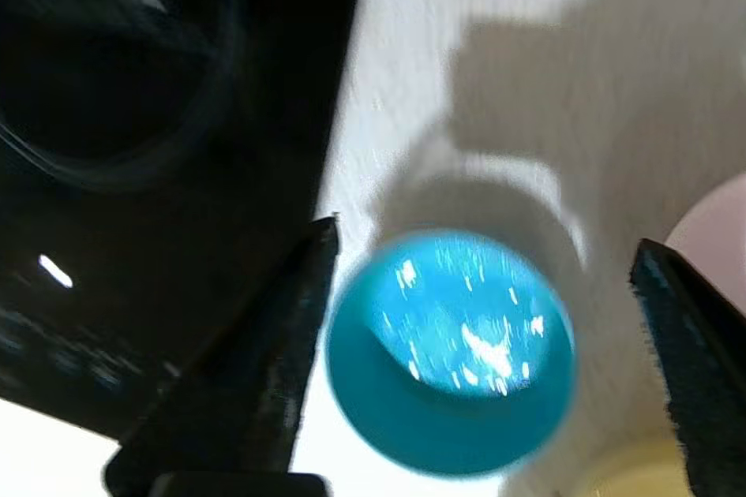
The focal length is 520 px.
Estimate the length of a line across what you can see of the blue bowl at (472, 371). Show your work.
True span ≈ 11.9 cm
Opposite edges: (350, 280), (553, 432)
Span in pixels = √((553 - 350)² + (432 - 280)²) = 254 px
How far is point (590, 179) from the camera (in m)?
0.255
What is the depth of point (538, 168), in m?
0.259
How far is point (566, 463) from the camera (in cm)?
28.3
